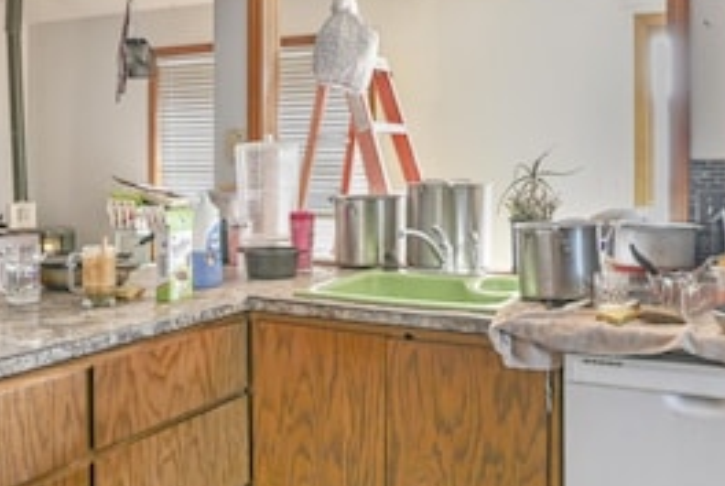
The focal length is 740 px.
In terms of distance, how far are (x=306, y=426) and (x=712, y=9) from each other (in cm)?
175

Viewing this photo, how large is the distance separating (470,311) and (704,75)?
3.65 ft

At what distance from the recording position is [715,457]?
1.55 metres

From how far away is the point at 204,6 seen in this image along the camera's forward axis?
503 centimetres

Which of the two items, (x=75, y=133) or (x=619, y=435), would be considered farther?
(x=75, y=133)

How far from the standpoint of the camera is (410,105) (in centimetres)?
437

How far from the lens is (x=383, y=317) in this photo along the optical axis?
1935 mm

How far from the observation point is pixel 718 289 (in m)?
1.78

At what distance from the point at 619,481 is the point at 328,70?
165 cm

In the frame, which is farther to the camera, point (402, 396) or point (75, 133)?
point (75, 133)

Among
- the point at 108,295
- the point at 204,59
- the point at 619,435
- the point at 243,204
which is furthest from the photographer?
the point at 204,59

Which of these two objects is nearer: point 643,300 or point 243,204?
point 643,300

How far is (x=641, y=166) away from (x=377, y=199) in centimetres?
182

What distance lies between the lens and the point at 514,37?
4.03 m

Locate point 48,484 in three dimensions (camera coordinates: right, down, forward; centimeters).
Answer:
(-63, 48, 159)

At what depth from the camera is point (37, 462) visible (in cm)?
157

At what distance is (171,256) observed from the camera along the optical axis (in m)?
2.08

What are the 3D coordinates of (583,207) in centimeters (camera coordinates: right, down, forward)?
(121, -20, 392)

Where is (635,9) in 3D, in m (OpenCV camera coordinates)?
(1.43, -1.22, 3.68)

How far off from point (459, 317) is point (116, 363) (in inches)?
31.6

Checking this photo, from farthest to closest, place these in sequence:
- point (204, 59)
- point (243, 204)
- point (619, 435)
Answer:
point (204, 59) → point (243, 204) → point (619, 435)

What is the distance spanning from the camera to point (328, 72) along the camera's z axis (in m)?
2.62

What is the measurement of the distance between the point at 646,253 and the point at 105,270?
1455 millimetres
